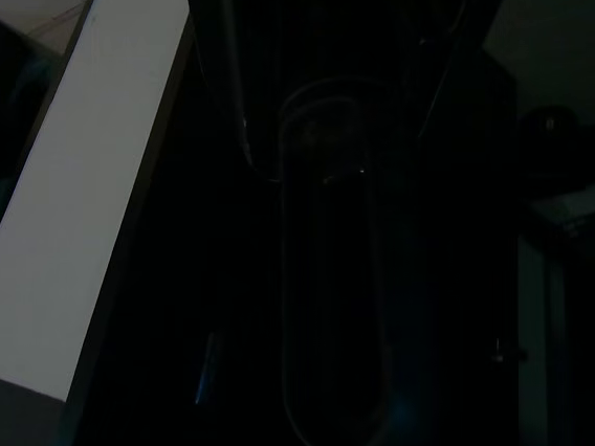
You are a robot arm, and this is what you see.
> How far into the scene is the spot at [182, 75], counting from the camera? A rough figure will do.
~54 centimetres
> What's the camera depth reading for the spot at [450, 63]? A rough figure will do.
~7 centimetres
> From the camera, how far is the spot at [351, 164]? A rough figure will do.
~6 centimetres
> The spot at [295, 130] closer than the spot at [82, 52]?
yes
> What's the range from the camera to the spot at [295, 133]? A rough figure will do.
~7 centimetres
> Depth reading at the spot at [204, 59]? A rough figure will do.
~7 centimetres
